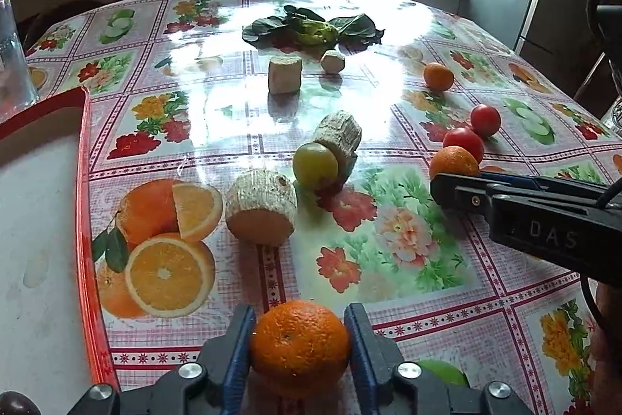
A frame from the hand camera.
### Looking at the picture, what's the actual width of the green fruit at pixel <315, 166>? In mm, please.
roughly 24 millimeters

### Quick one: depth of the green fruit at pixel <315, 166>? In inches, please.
Roughly 6.5 inches.

